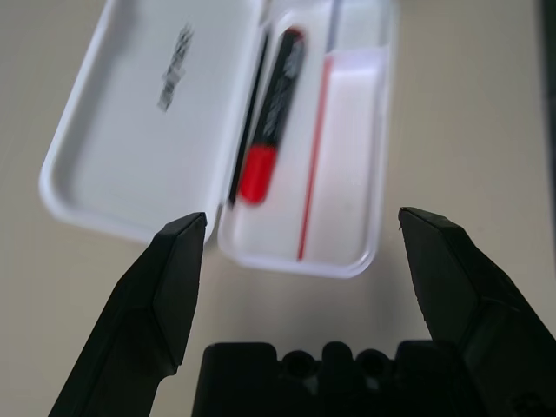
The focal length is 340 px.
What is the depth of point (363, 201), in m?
0.190
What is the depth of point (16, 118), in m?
0.302
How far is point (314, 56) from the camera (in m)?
0.232
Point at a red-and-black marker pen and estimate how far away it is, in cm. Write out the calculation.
Position in the image: (269, 130)
Edge pixels: (260, 112), (285, 119)
Apparent span = √((285 - 260)² + (119 - 112)²) = 26 px
Real span ≈ 1.6 cm
Depth = focal length · real span / apparent span = 340 · 1.6 / 26 = 20.9 cm
